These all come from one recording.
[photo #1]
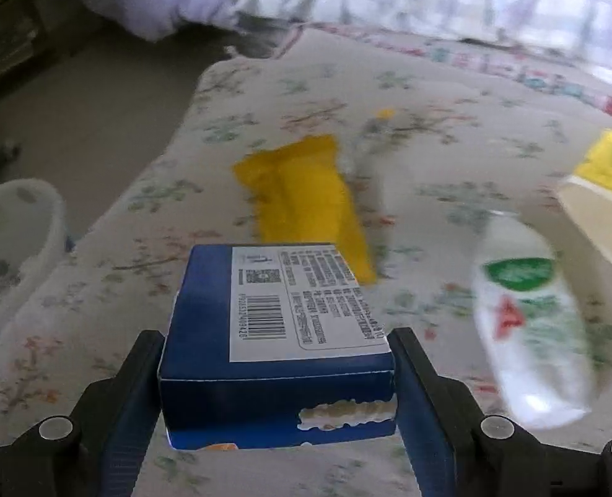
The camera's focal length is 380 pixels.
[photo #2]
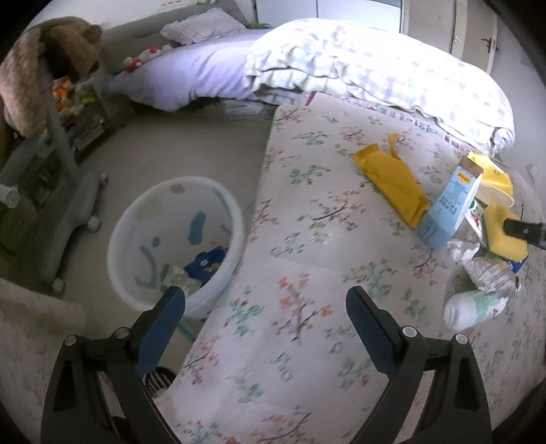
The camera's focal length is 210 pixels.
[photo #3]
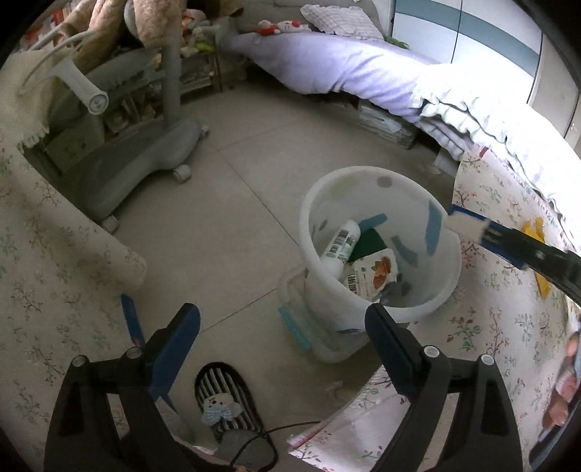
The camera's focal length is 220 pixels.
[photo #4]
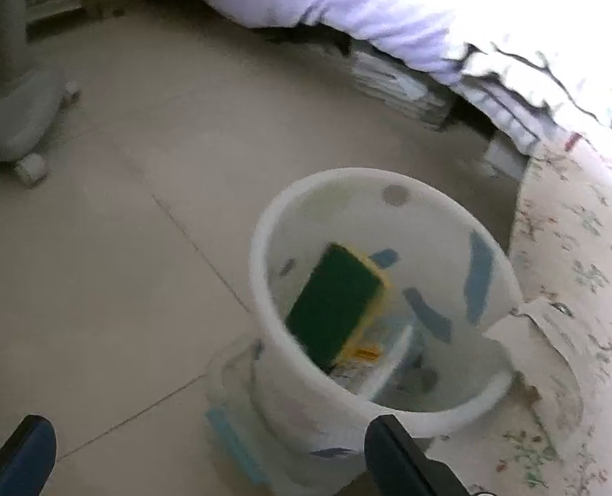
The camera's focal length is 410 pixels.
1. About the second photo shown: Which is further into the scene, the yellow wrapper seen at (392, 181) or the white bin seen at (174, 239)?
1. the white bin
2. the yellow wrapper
1. the white bin
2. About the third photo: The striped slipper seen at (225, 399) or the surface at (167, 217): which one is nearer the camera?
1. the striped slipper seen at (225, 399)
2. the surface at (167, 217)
1. the striped slipper seen at (225, 399)
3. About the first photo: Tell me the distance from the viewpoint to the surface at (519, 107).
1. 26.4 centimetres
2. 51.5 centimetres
1. 26.4 centimetres
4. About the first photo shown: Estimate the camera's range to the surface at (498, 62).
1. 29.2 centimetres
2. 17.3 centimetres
1. 29.2 centimetres
